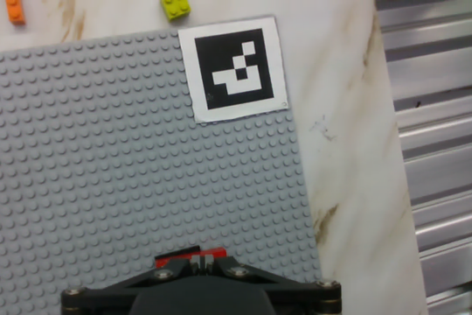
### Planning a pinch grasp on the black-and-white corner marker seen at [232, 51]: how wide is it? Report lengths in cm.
7.1 cm

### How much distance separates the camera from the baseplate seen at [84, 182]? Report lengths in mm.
261 mm

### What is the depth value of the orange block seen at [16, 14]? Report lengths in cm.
24.3 cm

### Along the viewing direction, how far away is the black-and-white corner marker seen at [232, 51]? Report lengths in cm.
27.9 cm

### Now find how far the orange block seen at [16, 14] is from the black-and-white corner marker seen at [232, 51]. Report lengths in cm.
14.0 cm

